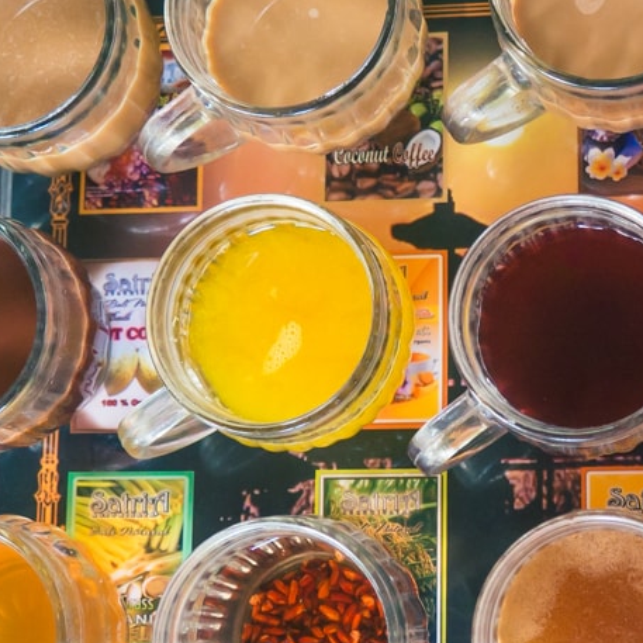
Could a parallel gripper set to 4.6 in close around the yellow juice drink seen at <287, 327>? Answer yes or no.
Yes.
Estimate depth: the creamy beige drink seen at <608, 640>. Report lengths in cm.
32.8 cm.
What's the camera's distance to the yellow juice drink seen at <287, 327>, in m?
0.342 m.
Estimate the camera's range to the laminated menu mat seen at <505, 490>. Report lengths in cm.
34.8 cm.
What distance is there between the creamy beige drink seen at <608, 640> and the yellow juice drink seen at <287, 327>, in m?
0.108 m.
